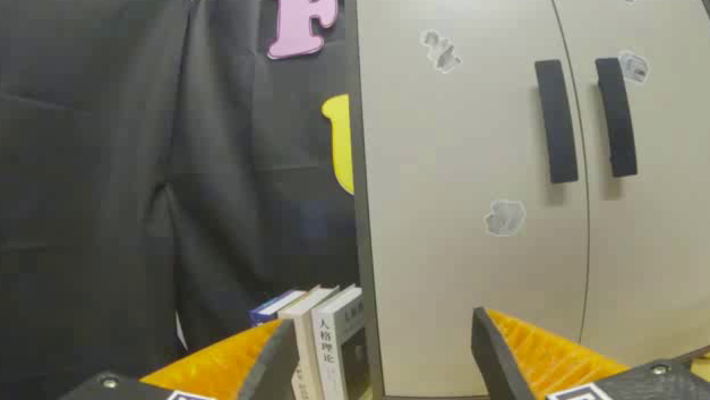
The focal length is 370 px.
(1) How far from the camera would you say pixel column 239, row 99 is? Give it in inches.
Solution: Roughly 41.1in from the viewpoint.
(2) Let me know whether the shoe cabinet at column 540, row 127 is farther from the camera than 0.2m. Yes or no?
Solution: Yes
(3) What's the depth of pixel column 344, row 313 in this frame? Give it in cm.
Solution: Roughly 58.3cm from the viewpoint.
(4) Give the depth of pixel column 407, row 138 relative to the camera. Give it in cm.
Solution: It's 41.3cm away.
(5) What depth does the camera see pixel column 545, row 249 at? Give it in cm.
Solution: 37.2cm, roughly.
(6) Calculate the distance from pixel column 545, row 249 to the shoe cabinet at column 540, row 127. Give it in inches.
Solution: 6.3in
